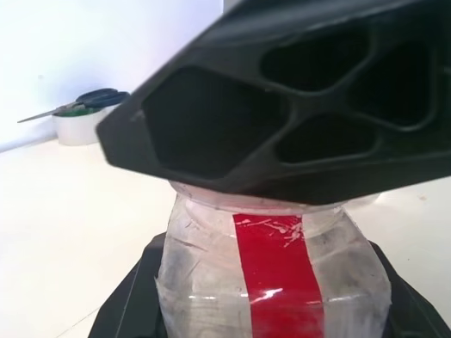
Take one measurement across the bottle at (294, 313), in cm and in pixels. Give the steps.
Actual size ≈ 4.1 cm
Opposite edges: (159, 294), (383, 326)
Apparent size = √((383 − 159)² + (326 − 294)²) = 226 px
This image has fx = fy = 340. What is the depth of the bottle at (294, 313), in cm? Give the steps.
Distance = focal length × actual size ÷ apparent size = 340 × 4.1 ÷ 226 = 6.2 cm
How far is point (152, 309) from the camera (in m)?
0.06
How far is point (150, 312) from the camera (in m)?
0.06
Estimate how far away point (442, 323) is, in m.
0.06
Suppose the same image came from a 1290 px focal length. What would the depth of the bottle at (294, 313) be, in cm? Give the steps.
Distance = focal length × actual size ÷ apparent size = 1290 × 4.1 ÷ 226 = 23.4 cm
